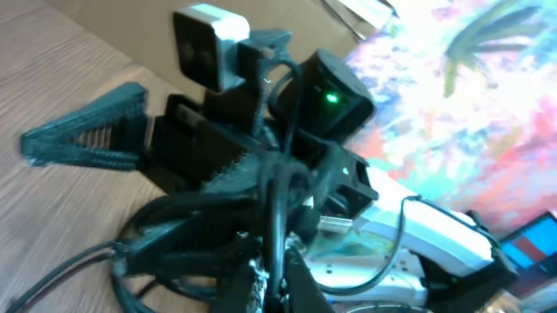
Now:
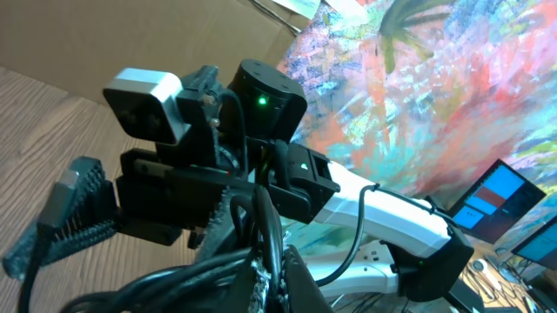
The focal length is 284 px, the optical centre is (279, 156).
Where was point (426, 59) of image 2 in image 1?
[490, 90]
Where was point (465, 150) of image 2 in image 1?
[509, 194]
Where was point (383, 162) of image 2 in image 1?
[418, 187]
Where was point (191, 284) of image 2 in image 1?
moved
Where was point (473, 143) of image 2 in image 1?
[521, 187]
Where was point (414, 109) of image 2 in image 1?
[464, 139]
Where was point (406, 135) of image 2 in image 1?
[448, 164]
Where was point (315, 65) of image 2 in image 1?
[370, 76]
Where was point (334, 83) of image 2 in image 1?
[386, 97]
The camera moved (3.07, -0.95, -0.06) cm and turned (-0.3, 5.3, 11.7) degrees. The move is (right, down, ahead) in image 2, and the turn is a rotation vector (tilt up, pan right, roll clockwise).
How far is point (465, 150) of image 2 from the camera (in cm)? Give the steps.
In image 1: (509, 194)
Lens distortion: small
With the camera's turn undone = (509, 194) rotated by (0.3, -5.3, -11.7) degrees = (471, 148)
Disparity in x = 471 - 465 = 6 px, too small to triangulate
Depth by eye ≈ 123.1 cm
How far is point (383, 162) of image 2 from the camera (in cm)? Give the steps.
In image 1: (418, 187)
Lens distortion: small
With the camera's turn undone = (418, 187) rotated by (0.3, -5.3, -11.7) degrees = (390, 159)
Disparity in x = 390 - 383 = 7 px, too small to triangulate
Depth by eye ≈ 115.4 cm
